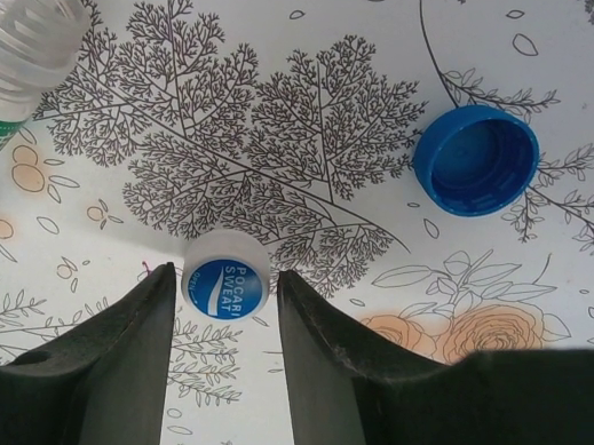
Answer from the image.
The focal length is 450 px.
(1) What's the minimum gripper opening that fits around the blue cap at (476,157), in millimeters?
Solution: 32
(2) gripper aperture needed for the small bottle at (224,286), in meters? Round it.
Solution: 0.03
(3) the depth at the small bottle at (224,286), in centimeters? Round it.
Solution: 14
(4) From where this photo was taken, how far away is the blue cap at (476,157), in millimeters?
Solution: 136
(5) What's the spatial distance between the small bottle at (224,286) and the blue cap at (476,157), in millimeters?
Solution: 86
